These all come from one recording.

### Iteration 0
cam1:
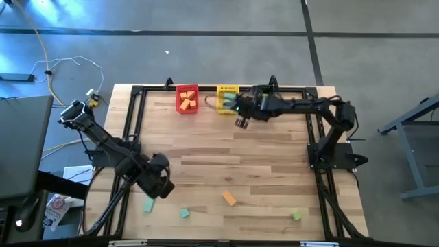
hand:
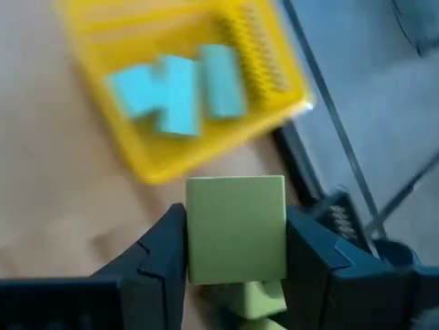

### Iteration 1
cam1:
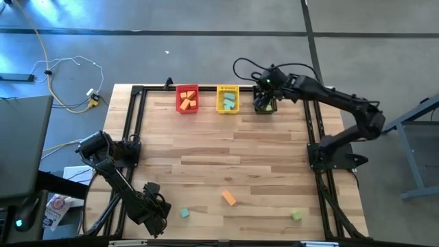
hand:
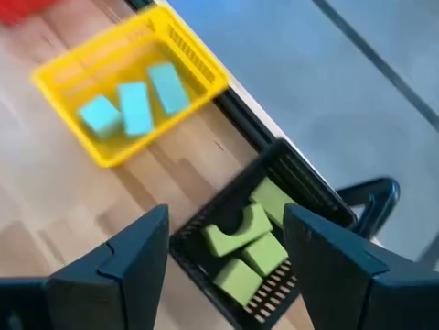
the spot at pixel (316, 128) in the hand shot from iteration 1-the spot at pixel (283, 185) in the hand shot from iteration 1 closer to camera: The spot at pixel (283, 185) in the hand shot from iteration 1.
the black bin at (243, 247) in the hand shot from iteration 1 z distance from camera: 29.6 centimetres.
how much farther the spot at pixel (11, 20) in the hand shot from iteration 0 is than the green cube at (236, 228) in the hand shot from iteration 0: 9.7 centimetres.
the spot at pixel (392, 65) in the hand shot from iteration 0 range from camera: 220.5 centimetres.
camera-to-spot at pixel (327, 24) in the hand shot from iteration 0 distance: 184.5 centimetres.
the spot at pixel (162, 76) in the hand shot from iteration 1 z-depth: 32.8 centimetres.
